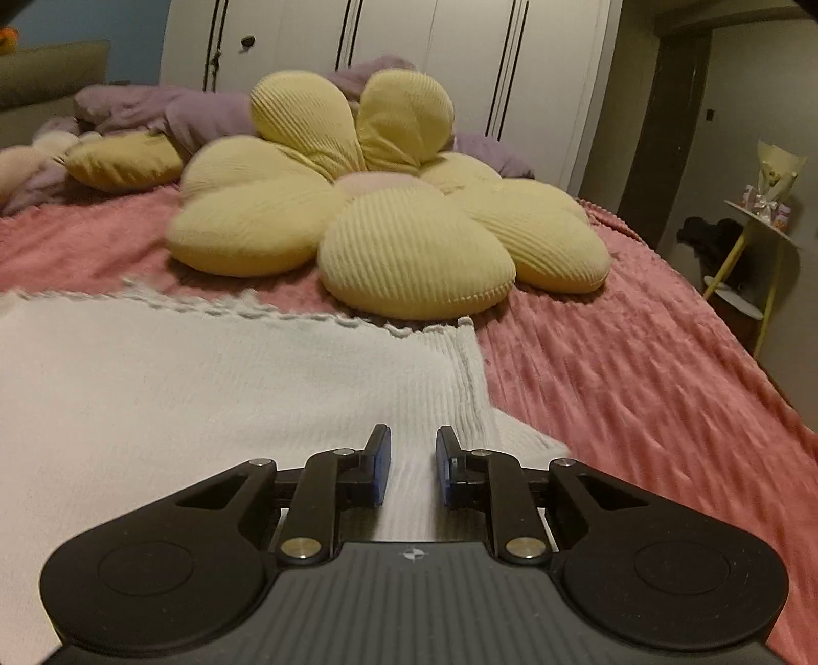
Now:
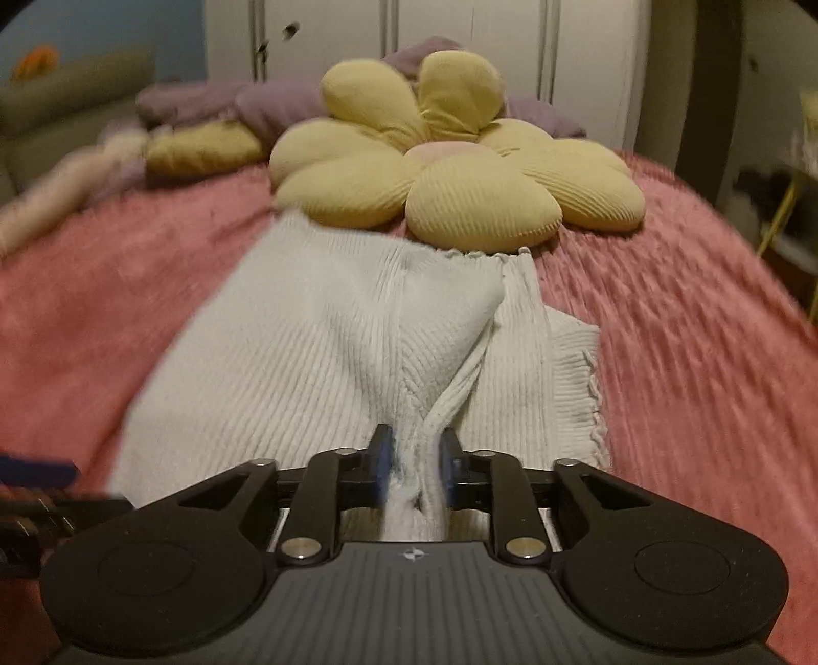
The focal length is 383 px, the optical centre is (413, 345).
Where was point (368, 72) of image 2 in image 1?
[304, 86]
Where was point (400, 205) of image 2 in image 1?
[313, 247]
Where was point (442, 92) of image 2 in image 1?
[384, 116]
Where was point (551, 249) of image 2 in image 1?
[499, 317]
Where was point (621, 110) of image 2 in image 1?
[570, 154]
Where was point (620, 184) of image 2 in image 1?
[581, 235]
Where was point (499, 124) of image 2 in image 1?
[444, 158]
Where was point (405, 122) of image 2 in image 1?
[338, 146]
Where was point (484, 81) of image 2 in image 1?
[434, 107]
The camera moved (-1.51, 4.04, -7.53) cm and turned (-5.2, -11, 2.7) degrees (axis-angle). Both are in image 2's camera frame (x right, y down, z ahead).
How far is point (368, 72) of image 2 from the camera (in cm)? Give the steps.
Same point in image 1: (304, 86)
Lens distortion: too large to triangulate
Depth by eye ~ 49.4 cm
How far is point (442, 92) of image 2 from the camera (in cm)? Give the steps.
Same point in image 1: (384, 116)
Lens distortion: too large to triangulate
Depth by eye ~ 50.9 cm
